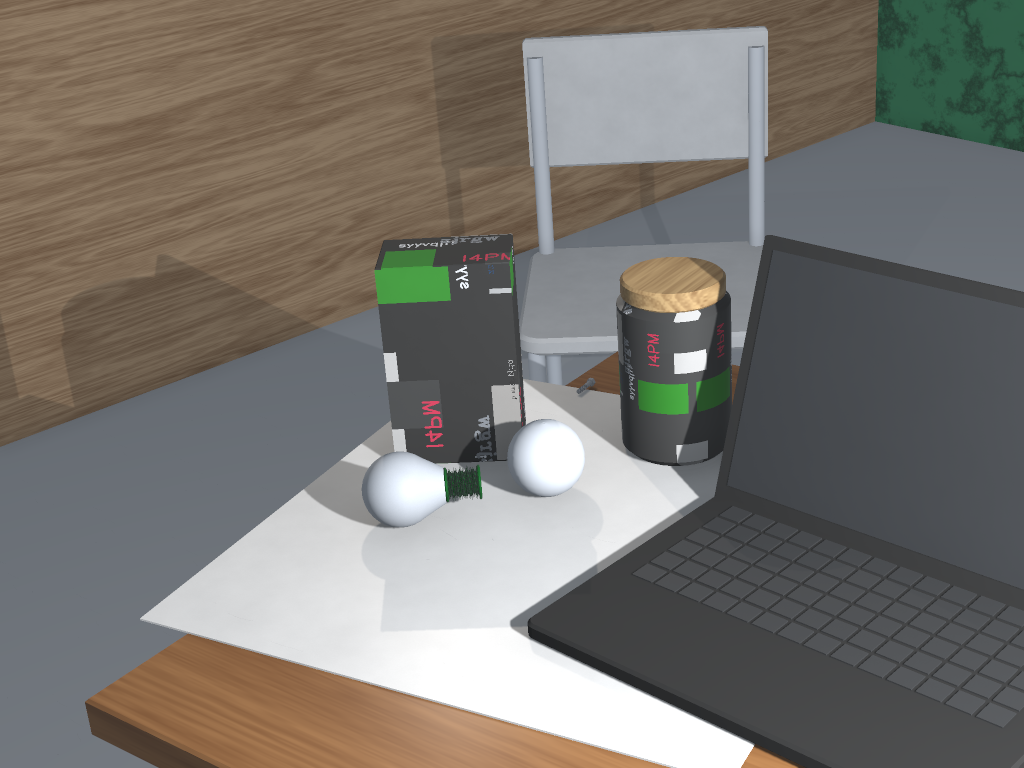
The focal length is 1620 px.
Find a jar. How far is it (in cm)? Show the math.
Pixel: (674, 360)
Edges: (672, 257), (676, 465)
Size in the image = √((676 - 672)² + (465 - 257)²) = 208 px
Real size ≈ 15.5 cm
Depth = focal length × real size / size in the image = 1620 × 15.5 / 208 = 120.7 cm
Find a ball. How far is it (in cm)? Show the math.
Pixel: (546, 457)
Edges: (507, 458), (584, 458)
Size in the image = 584 - 507 = 77 px
Real size ≈ 5.5 cm
Depth = focal length × real size / size in the image = 1620 × 5.5 / 77 = 115.7 cm
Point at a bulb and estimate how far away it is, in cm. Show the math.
Pixel: (413, 488)
Edges: (362, 493), (480, 481)
Size in the image = √((480 - 362)² + (493 - 481)²) = 119 px
Real size ≈ 8.4 cm
Depth = focal length × real size / size in the image = 1620 × 8.4 / 119 = 114.4 cm
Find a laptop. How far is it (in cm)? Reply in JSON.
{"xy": [843, 531], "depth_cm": 108.5}
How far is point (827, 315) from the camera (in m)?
1.09
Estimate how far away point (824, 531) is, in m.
1.09
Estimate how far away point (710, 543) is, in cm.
109.3
